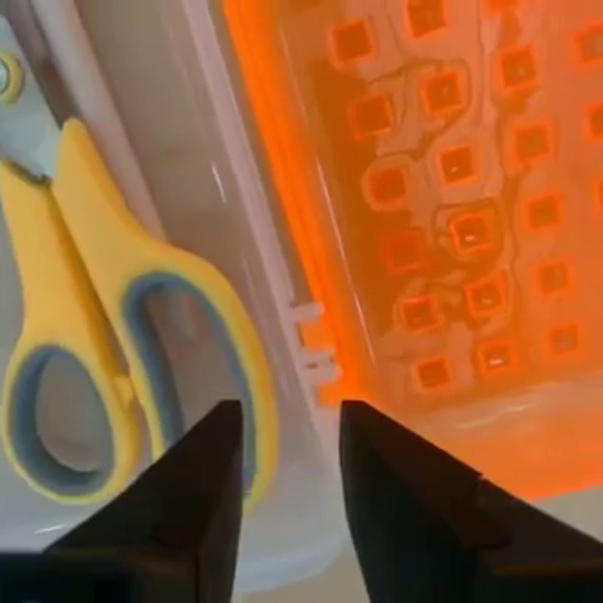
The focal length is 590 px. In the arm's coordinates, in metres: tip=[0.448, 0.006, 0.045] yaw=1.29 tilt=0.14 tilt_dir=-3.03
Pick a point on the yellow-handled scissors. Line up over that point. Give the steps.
Yellow-handled scissors: at (111, 344)
Spot straight below the gripper: (285, 360)
Gap right in the picture ~ -0.043 m
Gap up in the picture ~ 0.006 m
Picture right, in the arm's axes = (cos(yaw), sin(yaw)) = (cos(1.29), sin(1.29)) = (0.277, 0.961)
Picture up, in the arm's axes = (-sin(yaw), cos(yaw)) = (-0.961, 0.277)
Move = gap right * picture right + gap up * picture up = -0.043 * (0.277, 0.961) + 0.006 * (-0.961, 0.277) = (-0.018, -0.040) m
Target = tip + move = (0.448, 0.006) + (-0.018, -0.040) = (0.430, -0.034) m
Distance to move = sqrt((-0.018)**2 + (-0.040)**2) = 0.044 m
Already lined up (within 0.02 m)? 0.044 >= 0.02, so no
